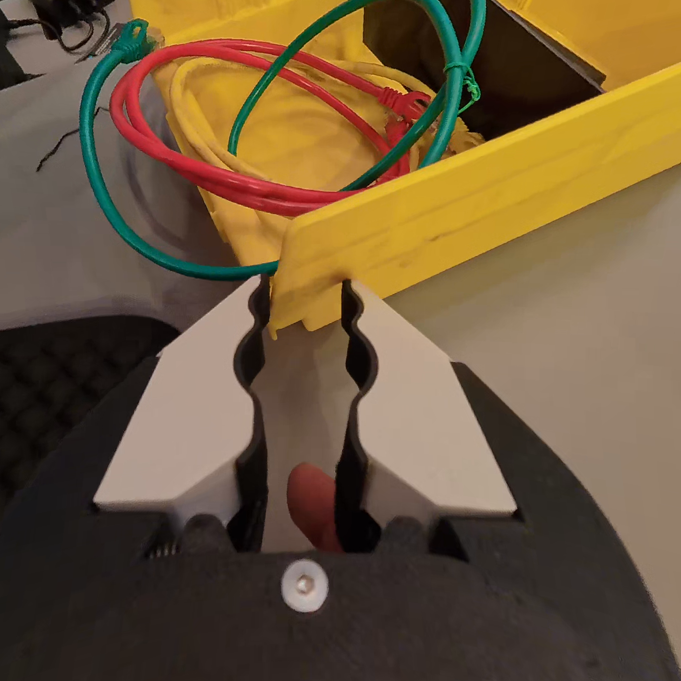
Next: the spot at [152, 112] or the spot at [613, 290], which is closer to the camera?
the spot at [613, 290]
What's the z-distance of the spot at [290, 479] from the camera? In inches, please.
approx. 6.7 inches
depth check: the spot at [38, 389] beyond the spot at [473, 496]?
yep
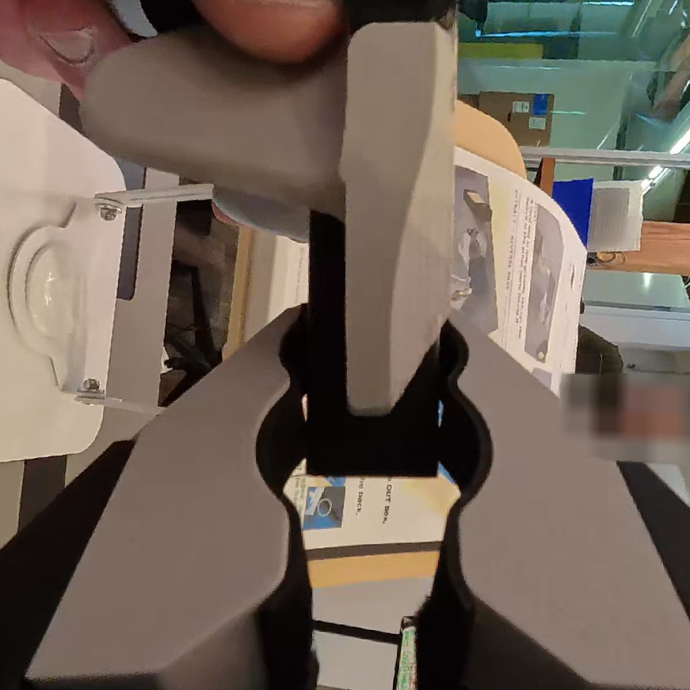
Next: the spot at [383, 179] or the spot at [317, 583], which is closer to the camera?
the spot at [383, 179]
What's the z-distance of the spot at [124, 531] from the camera? In inches, please.
approx. 3.1 inches
depth check: the spot at [567, 184] beyond the spot at [341, 36]?
yep
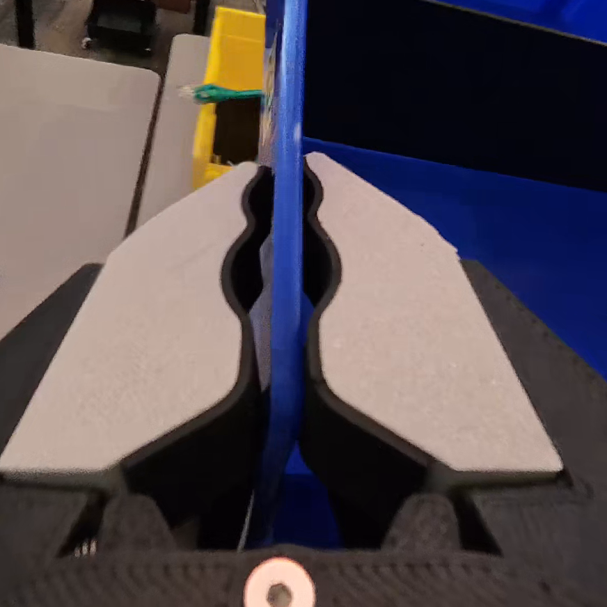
Next: the spot at [163, 28] or the spot at [255, 35], which is closer to the camera?
the spot at [255, 35]
What's the z-distance of the spot at [62, 37] from the camera? In inches, please.
approx. 83.7 inches
depth check: the spot at [342, 136] beyond the spot at [46, 307]?
yep
